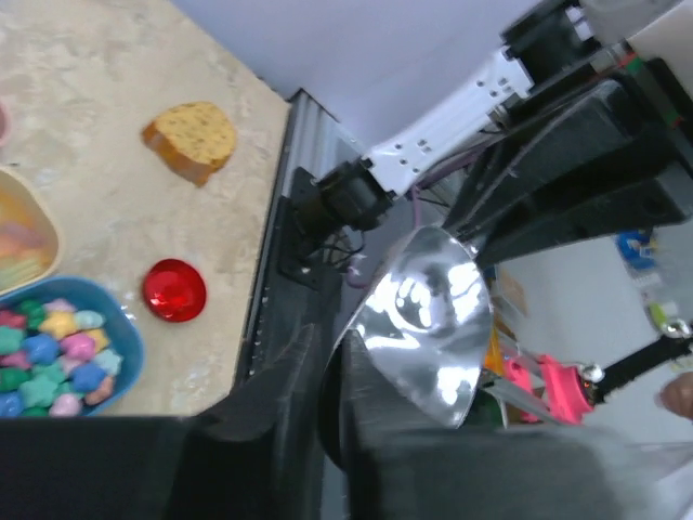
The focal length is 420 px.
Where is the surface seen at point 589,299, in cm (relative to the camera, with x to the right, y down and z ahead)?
(129.3, 19.8, 229.4)

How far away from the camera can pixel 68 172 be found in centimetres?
39.1

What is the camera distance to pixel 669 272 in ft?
7.270

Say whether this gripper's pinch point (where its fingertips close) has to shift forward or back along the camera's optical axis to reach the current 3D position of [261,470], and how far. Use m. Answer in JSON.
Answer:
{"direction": "back", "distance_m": 0.102}

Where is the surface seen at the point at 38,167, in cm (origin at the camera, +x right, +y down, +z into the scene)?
(-28.2, -8.6, 37.3)

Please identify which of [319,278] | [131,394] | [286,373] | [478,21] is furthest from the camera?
[478,21]

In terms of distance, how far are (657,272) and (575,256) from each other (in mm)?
406

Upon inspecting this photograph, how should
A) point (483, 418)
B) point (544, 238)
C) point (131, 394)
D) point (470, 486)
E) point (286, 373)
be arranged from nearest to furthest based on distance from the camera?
point (470, 486), point (286, 373), point (544, 238), point (131, 394), point (483, 418)

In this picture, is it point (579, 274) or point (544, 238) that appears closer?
point (544, 238)

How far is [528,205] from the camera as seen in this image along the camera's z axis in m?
0.202

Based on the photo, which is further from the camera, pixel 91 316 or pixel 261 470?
pixel 91 316

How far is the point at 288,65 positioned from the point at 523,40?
418 millimetres

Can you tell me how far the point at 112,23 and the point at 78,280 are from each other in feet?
1.187

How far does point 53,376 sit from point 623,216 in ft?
1.190

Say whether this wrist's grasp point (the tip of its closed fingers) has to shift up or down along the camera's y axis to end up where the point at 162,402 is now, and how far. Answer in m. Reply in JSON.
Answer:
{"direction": "down", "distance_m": 0.099}

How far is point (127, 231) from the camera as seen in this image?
41.2cm

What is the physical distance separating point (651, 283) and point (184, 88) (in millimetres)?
2497

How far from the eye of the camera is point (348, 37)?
681 mm

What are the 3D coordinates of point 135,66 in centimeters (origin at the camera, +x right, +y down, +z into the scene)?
(-26.2, -23.7, 50.2)

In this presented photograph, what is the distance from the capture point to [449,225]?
21.4cm

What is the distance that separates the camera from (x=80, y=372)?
1.017 feet

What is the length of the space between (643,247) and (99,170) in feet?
8.785

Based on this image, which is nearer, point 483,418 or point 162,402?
point 162,402

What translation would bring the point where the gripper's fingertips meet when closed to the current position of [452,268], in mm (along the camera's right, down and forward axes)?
(54, -22, 47)

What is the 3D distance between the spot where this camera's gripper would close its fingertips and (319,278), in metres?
0.439

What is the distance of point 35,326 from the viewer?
30.4cm

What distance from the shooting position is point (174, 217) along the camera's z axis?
18.10 inches
